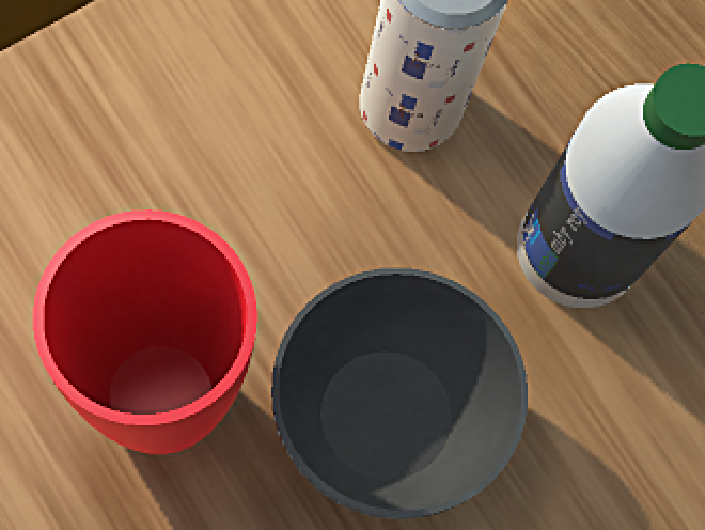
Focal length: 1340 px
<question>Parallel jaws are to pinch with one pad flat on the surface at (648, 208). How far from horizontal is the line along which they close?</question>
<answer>about 29 deg</answer>
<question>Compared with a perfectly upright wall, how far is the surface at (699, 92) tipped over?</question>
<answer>about 90 deg</answer>
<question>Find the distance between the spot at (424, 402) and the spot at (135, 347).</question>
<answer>about 6in</answer>
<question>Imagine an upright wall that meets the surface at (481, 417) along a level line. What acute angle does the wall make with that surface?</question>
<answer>about 34 deg</answer>
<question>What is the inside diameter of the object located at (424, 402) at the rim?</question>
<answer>about 4in</answer>
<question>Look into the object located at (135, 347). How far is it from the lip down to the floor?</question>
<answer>about 5in</answer>
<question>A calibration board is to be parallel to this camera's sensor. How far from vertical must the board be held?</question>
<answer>about 70 deg</answer>
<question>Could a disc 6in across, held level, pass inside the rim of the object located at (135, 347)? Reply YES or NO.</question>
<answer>NO</answer>
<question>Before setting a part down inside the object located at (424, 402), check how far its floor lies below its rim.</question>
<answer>about 2in</answer>
